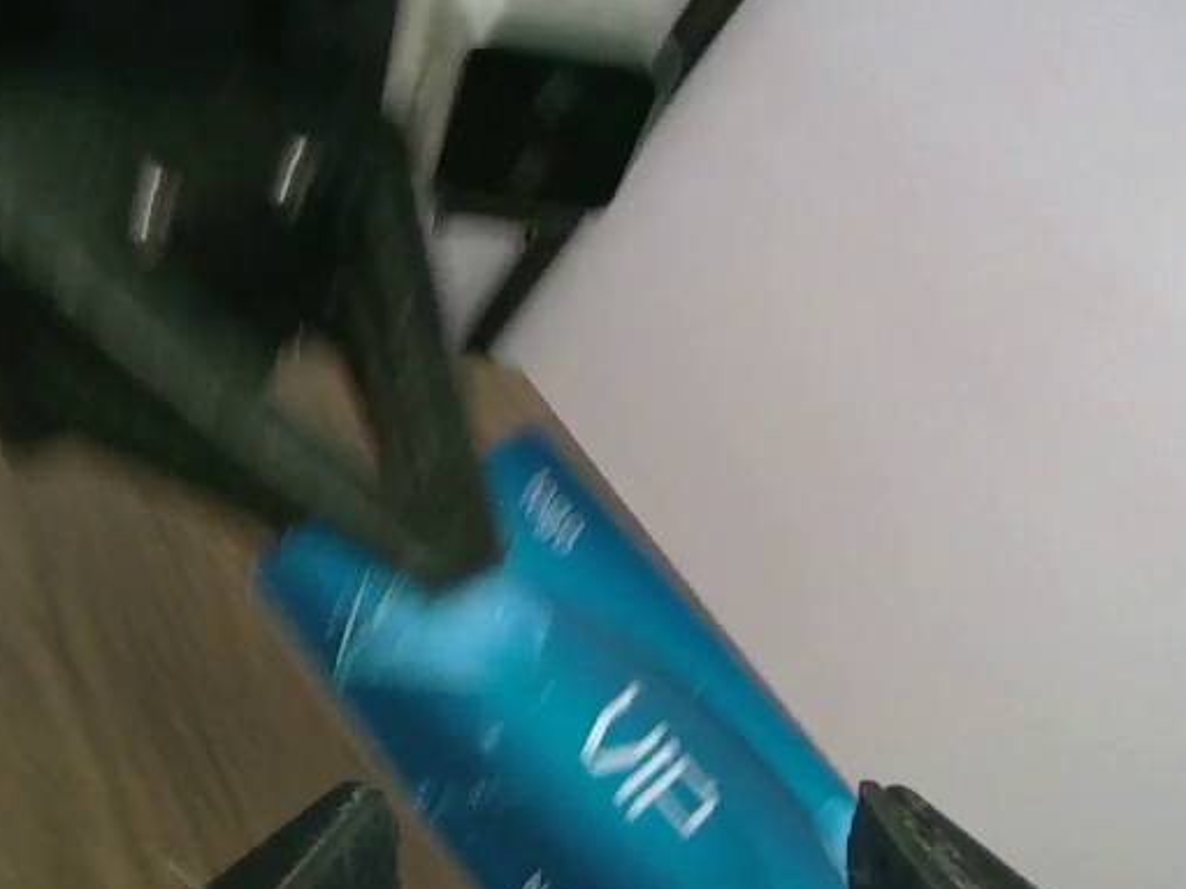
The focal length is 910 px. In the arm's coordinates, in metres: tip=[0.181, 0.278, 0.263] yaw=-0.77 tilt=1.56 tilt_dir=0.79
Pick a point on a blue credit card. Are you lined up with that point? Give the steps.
Blue credit card: pixel (648, 825)
Where the gripper would land if it went straight down: below the image
Offset right in the image ~ 0.012 m
Offset up in the image ~ 0.018 m
Image right, in the arm's axes = (cos(yaw), sin(yaw)) = (cos(-0.77), sin(-0.77)) = (0.718, -0.696)
Image up, in the arm's axes = (-sin(yaw), cos(yaw)) = (0.696, 0.718)
Move = offset right * image right + offset up * image up = 0.012 * (0.718, -0.696) + 0.018 * (0.696, 0.718) = (0.021, 0.005) m
Goal = tip + move = (0.181, 0.278) + (0.021, 0.005) = (0.202, 0.283) m
Length of the move = sqrt(0.021**2 + 0.005**2) = 0.022 m
Lined up (within 0.02 m)? 0.022 >= 0.02, so no
